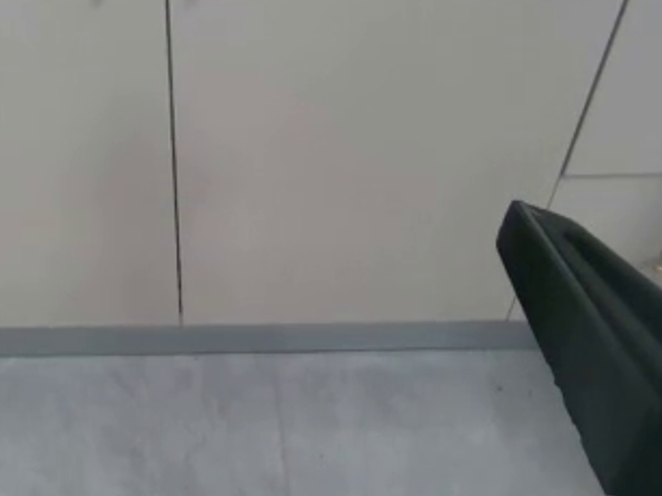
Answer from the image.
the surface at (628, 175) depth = 33.7in.
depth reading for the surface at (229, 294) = 34.6in.
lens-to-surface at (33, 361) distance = 37.5in.
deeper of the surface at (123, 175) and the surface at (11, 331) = The surface at (11, 331).
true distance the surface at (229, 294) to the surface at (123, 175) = 8.7in.
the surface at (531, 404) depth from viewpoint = 40.8in.
